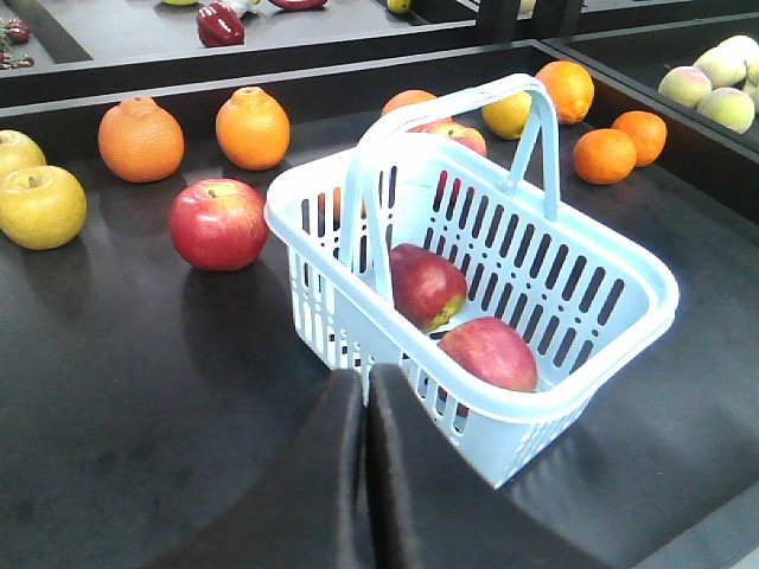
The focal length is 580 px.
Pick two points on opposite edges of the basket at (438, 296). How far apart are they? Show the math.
Real size ≈ 22.6 cm
Edges: (334, 368), (570, 207)
Size in pixels = √((570 − 334)² + (368 − 207)²) = 286 px
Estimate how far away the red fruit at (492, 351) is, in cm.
42.7
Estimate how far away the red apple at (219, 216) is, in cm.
58.0
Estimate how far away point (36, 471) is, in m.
0.415
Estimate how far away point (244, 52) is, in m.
0.864
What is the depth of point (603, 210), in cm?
73.8
